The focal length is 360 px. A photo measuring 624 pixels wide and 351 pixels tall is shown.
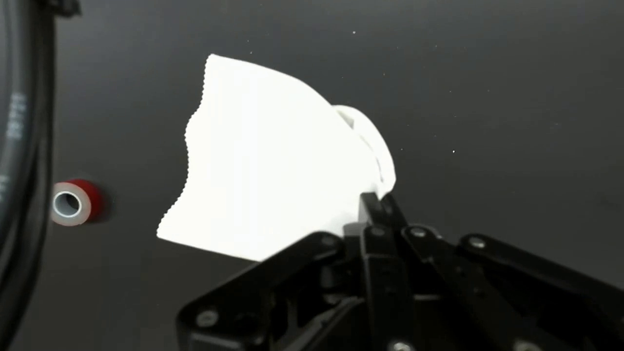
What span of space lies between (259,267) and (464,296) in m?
0.056

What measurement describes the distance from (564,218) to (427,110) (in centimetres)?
25.4

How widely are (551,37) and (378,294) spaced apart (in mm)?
493

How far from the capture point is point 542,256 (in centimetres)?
50.7

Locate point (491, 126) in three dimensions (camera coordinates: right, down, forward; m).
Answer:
(0.228, -0.066, 0.460)

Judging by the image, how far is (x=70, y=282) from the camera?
0.454m

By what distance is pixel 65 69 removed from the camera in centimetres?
40.0

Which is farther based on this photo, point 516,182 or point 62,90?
point 516,182

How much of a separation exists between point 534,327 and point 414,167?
0.398 m

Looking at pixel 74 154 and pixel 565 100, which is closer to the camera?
pixel 74 154

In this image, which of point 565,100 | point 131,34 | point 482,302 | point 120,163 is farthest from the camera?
point 565,100

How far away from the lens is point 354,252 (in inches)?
4.88

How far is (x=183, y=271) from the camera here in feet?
1.523

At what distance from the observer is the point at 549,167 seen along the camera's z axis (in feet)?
1.574

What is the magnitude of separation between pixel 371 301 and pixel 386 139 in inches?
14.99

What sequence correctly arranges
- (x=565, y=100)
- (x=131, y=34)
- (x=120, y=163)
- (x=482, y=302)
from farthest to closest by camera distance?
(x=565, y=100) → (x=120, y=163) → (x=131, y=34) → (x=482, y=302)

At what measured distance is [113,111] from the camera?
0.414 metres

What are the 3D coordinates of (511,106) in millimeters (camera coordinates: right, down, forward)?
(251, -91, 457)

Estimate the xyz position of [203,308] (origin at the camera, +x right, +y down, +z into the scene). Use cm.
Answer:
(-2.7, 3.2, 8.8)

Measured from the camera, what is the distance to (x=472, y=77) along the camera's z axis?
0.444 meters

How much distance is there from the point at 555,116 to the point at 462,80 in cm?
13.7

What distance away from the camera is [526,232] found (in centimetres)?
49.8

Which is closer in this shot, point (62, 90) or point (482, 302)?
point (482, 302)
